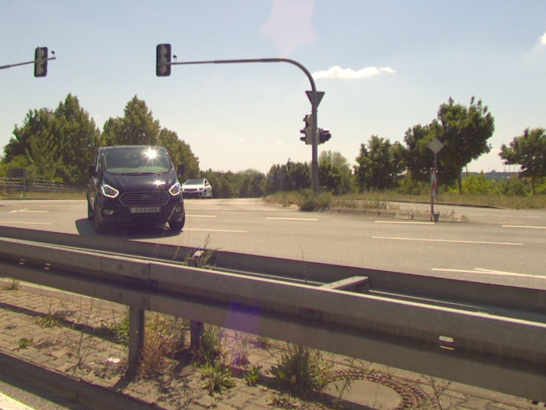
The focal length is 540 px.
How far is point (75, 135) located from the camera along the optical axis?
4324 cm

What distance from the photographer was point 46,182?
37.4 meters

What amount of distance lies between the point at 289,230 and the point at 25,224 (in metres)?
6.90

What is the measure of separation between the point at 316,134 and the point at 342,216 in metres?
4.87

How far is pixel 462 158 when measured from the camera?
150 feet

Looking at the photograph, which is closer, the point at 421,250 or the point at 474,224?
the point at 421,250

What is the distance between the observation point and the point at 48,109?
41.2 metres

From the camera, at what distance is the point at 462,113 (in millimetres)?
45274

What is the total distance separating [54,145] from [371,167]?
139ft

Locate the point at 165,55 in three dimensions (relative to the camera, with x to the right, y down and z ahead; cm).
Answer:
(-458, -617, 2233)

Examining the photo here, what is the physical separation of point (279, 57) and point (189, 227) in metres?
10.1

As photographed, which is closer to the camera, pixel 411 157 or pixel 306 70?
pixel 306 70

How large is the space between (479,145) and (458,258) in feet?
128

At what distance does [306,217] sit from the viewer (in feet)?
52.7

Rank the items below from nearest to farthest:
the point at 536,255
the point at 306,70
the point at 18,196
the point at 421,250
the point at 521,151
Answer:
the point at 536,255, the point at 421,250, the point at 306,70, the point at 18,196, the point at 521,151

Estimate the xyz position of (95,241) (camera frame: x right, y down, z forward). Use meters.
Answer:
(-3.50, 0.70, 10.47)

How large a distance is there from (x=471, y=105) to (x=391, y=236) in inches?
1488

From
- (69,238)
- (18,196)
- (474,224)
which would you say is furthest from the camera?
(18,196)

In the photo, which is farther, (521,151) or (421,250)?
(521,151)

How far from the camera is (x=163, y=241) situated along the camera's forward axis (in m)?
10.4

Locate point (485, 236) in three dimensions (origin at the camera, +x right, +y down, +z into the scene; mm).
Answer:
(4264, 586, 11772)

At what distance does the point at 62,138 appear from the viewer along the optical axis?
41220 mm

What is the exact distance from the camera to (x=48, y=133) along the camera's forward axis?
4121 centimetres
